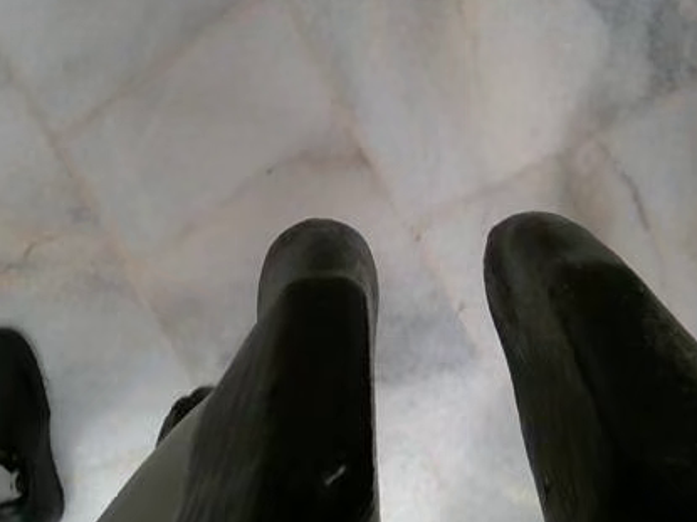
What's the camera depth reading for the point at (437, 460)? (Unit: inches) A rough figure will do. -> 25 in or so.
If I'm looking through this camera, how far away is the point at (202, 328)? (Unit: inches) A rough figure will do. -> Close to 25 in.
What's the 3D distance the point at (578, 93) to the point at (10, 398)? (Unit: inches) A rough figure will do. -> That's roughly 23 in.
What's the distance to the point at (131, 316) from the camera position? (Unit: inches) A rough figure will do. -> Looks like 25 in.
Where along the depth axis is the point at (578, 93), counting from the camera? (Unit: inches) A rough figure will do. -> Looks like 25 in.
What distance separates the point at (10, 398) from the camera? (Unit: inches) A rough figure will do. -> Roughly 24 in from the viewpoint.
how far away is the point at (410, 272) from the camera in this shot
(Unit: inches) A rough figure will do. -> Depth: 25 in.
